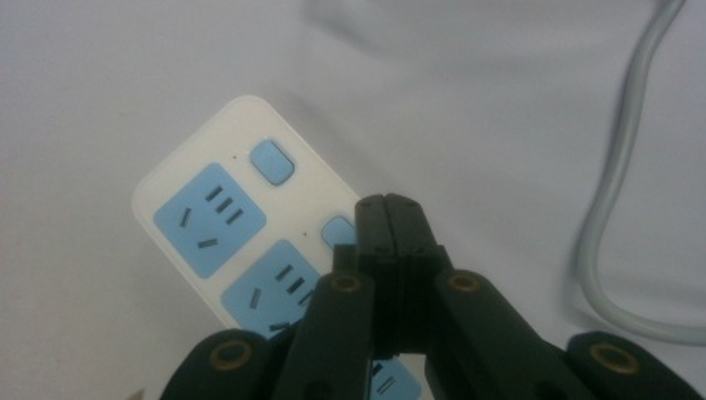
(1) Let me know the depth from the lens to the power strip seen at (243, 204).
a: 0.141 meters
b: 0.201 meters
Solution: a
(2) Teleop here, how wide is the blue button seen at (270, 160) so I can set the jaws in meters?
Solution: 0.012 meters
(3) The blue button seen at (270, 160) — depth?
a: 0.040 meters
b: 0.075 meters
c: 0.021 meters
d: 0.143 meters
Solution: d
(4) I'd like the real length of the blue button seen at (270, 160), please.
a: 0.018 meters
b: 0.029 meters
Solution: a
